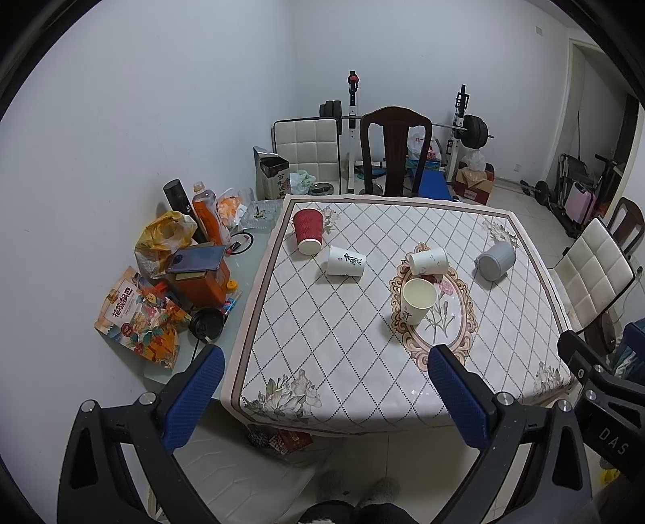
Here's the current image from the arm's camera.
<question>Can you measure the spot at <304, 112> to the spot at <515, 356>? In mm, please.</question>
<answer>2433 mm.</answer>
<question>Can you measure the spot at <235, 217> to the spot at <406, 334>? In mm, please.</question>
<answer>629 mm.</answer>
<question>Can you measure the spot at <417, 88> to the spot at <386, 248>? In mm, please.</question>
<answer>2086 mm.</answer>
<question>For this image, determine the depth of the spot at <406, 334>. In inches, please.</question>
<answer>20.0 in.</answer>
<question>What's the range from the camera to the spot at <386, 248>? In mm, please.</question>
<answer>682 mm.</answer>
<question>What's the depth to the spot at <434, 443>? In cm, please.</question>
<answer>87.3 cm.</answer>
